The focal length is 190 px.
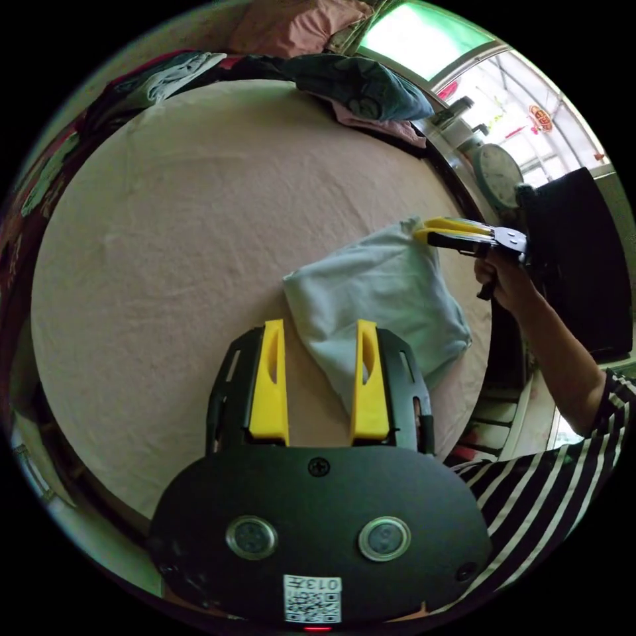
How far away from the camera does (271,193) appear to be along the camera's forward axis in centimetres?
21.6

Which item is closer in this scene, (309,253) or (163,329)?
(163,329)

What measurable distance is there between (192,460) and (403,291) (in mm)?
355

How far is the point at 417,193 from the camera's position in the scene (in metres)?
0.360

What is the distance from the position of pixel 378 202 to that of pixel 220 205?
0.879ft

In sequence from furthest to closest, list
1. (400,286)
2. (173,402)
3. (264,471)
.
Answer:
(400,286) → (173,402) → (264,471)

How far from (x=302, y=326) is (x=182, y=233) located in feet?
0.597

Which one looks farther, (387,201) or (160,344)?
(387,201)

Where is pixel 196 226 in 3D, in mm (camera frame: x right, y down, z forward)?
(-147, -115, 175)

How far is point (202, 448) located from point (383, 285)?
1.014 feet

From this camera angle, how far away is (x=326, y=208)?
247mm

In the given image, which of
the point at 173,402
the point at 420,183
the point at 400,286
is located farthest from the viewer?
the point at 420,183

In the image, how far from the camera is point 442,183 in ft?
1.478

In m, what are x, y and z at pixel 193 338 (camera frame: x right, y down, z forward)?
(-0.130, 0.016, 0.164)

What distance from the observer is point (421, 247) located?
281 millimetres

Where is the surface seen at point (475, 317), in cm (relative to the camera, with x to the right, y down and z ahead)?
(42.1, -1.5, 40.0)

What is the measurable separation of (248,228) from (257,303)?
9.5 cm

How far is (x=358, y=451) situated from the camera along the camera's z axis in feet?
0.162

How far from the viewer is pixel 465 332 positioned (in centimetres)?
30.5

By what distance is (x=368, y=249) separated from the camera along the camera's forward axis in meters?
0.251

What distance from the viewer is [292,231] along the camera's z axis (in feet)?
0.728

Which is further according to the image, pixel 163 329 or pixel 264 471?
pixel 163 329

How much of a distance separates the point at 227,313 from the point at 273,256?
8.6 cm
